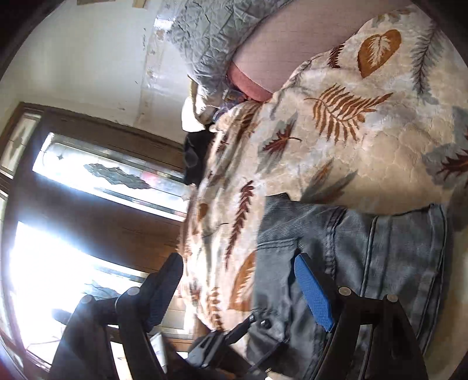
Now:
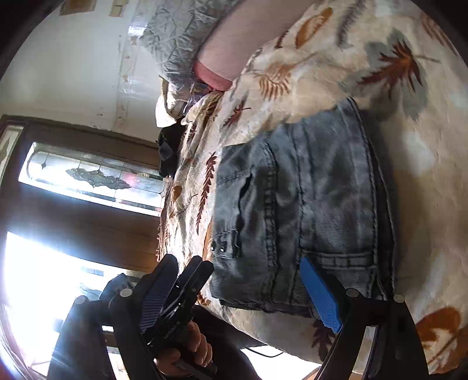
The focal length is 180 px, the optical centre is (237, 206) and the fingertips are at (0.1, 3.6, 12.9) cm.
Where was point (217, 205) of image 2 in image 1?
[259, 275]
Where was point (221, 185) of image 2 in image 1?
[264, 252]
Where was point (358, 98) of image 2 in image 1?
[440, 189]
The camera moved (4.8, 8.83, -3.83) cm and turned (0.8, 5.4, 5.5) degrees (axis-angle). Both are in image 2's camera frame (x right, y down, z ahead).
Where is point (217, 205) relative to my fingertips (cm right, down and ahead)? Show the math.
In image 1: (259, 275)
Lens distortion: small
With the camera's turn undone = (259, 275) rotated by (-0.8, -5.4, -5.5) degrees = (249, 276)
Disparity in y = 276 - 205 = 71 px
Pixels from centre = 276 - 206 = 70 px
Depth = (focal length · move down - pixels from centre · move ahead) / disparity = (180 · 8.83 - 70 · (-3.83)) / 71 = (1589.4 - (-268.1)) / 71 = 1857.5 / 71 = 26.2 cm
Right of the camera = (x - centre x) · depth / focal length = (217 - 237) · 26.2 / 180 = -2.9 cm
Down from the camera = (y - centre y) · depth / focal length = (205 - 206) · 26.2 / 180 = -0.1 cm
Offset = (right, down, depth) - fingertips = (-2.9, -0.1, 26.2) - (0.1, 3.6, 12.9) = (-3.0, -3.7, 13.3) cm
Between the fingers? no
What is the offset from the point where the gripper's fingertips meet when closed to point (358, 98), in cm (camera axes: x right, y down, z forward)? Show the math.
In image 1: (440, 189)
Lens distortion: too large to triangulate
Estimated depth ≈ 14.1 cm
Right of the camera ≈ 13.7 cm
Down from the camera ≈ -12.2 cm
Offset = (right, down, depth) - fingertips = (13.7, -12.2, 14.1) - (0.1, 3.6, 12.9) = (13.6, -15.8, 1.2) cm
Between the fingers? no
